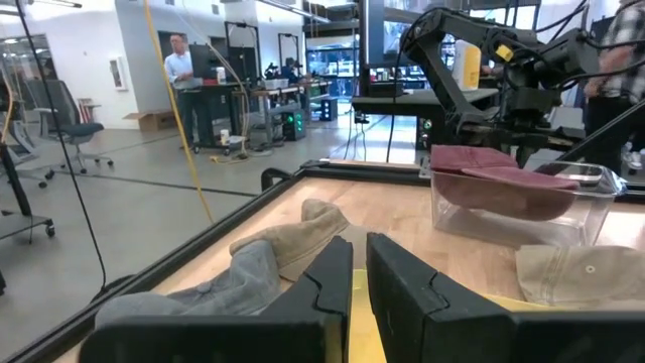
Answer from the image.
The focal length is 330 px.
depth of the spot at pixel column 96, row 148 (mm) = 4832
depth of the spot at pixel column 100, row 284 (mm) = 1827
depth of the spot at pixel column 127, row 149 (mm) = 5078
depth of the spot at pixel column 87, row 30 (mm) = 5054
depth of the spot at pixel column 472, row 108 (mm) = 687
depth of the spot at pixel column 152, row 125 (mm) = 5588
